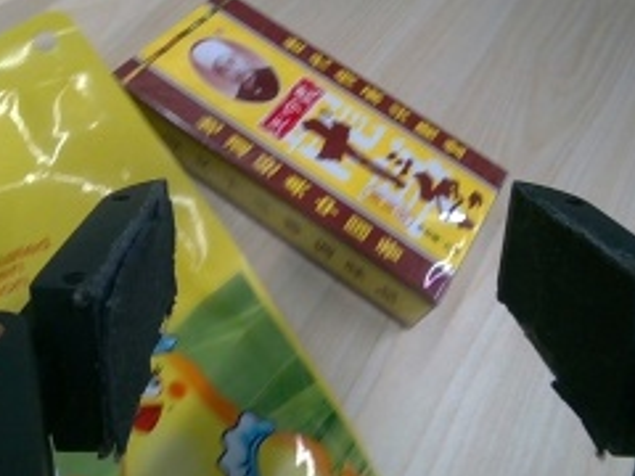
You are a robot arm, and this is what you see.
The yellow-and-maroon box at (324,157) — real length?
A ruler laid along the yellow-and-maroon box at (324,157) would read about 11.8 cm.
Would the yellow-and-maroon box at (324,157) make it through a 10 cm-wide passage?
yes
